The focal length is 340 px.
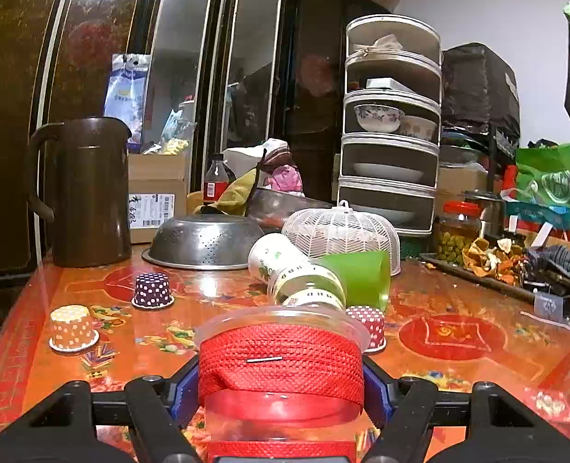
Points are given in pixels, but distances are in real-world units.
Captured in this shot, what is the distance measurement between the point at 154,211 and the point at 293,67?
3.281 feet

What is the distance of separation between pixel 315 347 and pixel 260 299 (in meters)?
0.310

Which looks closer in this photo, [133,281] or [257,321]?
[257,321]

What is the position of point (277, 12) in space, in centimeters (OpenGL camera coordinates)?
(-2.8, 99.7, -131.7)

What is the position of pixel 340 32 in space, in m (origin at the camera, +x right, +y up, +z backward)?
(0.274, 1.014, -1.505)

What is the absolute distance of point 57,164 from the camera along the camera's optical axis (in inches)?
19.19

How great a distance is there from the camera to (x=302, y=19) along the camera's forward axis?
4.500ft

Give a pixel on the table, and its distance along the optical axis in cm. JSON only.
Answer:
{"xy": [486, 372], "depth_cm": 26.0}

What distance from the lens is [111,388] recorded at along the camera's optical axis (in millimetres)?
205

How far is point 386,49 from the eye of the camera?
0.645m

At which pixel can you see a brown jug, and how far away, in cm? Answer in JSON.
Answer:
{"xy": [83, 192], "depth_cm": 50.2}

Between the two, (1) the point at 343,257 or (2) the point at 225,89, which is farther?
(2) the point at 225,89

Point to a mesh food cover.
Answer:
[339,233]

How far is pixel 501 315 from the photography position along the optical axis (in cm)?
40.9

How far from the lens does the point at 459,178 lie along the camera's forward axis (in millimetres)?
1019

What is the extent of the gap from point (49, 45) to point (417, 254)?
4.325 ft

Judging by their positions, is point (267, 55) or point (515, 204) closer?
point (515, 204)

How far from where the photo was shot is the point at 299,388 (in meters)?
0.103

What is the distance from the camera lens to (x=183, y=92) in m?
1.181

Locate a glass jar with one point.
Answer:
[310, 286]

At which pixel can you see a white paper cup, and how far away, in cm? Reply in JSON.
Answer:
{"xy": [276, 256], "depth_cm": 42.3}

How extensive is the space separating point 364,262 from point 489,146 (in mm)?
940

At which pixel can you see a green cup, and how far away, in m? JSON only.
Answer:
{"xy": [356, 277], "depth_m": 0.373}
